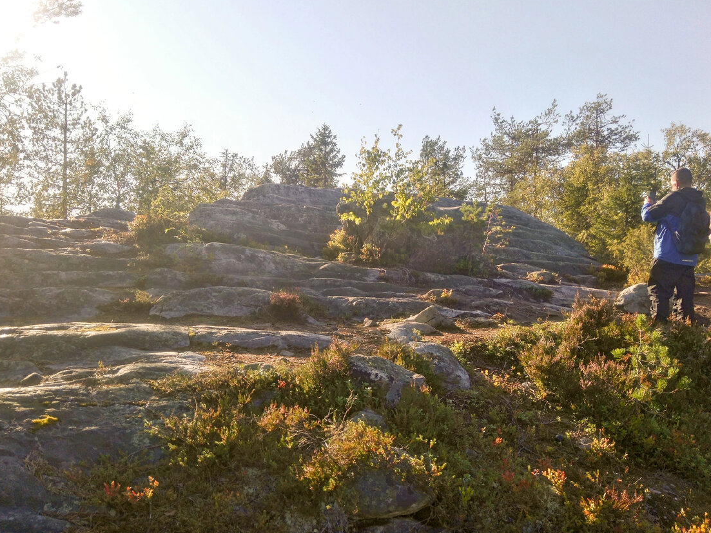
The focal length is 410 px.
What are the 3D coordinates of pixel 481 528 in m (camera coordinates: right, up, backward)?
(1.22, -2.54, -3.89)

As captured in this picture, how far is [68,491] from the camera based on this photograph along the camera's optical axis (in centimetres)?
364

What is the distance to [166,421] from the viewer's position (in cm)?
454

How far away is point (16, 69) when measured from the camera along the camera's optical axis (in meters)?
26.8

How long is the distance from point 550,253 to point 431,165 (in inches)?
517

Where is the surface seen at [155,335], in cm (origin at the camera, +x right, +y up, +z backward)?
(-387, -134, -775)

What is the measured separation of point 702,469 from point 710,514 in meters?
0.71

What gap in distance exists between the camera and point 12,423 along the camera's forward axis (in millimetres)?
4181

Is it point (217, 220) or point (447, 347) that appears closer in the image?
point (447, 347)

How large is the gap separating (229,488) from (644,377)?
6.31 m

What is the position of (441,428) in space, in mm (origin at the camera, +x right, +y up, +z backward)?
(1104, -2076, -5167)

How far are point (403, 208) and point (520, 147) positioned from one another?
45.1m

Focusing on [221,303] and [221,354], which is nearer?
[221,354]

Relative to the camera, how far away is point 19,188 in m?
37.9

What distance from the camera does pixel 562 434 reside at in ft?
18.5

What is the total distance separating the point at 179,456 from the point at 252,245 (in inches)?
532

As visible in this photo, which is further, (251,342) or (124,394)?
(251,342)

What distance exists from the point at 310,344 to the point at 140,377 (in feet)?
11.1

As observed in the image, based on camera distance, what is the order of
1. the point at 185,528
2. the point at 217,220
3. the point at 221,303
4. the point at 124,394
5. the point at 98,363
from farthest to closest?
the point at 217,220 → the point at 221,303 → the point at 98,363 → the point at 124,394 → the point at 185,528

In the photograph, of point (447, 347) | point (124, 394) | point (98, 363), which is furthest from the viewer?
point (447, 347)

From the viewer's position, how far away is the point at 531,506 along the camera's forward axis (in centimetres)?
411

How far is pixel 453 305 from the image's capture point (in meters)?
12.5

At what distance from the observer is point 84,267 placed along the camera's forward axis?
12465 mm
